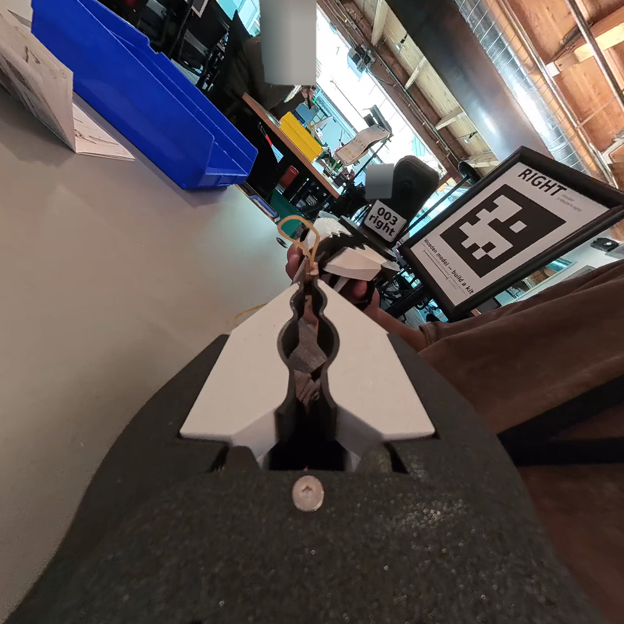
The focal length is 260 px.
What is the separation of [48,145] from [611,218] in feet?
2.478

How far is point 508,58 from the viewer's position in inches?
106.02

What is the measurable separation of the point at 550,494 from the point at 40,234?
0.434 meters

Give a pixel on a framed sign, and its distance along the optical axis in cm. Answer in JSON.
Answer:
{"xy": [506, 236], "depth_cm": 50.1}

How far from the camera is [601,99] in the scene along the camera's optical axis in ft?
9.731

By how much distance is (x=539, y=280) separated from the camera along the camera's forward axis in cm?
492.6

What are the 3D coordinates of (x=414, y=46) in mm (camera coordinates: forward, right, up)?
(4886, 1908, 4958)

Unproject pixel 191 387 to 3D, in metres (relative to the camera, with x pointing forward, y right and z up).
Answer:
(0.076, -0.035, -0.022)

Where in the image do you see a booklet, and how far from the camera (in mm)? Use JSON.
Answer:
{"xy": [37, 84], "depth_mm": 233}

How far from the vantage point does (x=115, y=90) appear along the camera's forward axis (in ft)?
1.239

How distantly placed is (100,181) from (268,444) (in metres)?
0.380

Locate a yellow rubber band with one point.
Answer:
(299,233)

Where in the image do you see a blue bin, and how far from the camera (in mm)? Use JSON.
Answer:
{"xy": [135, 101], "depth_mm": 380}

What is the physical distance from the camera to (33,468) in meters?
0.132

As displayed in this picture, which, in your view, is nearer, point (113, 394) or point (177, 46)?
point (113, 394)

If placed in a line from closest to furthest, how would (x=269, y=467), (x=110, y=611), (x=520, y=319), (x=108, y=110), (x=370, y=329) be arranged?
(x=110, y=611), (x=370, y=329), (x=269, y=467), (x=520, y=319), (x=108, y=110)

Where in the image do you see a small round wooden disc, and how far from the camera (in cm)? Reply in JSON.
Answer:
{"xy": [312, 271], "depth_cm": 14.1}

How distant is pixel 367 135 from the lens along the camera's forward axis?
7.821 feet

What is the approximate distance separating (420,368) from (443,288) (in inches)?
21.00

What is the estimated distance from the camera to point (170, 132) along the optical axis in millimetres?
391

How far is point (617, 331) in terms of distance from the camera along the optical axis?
0.734 ft

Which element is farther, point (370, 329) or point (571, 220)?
point (571, 220)
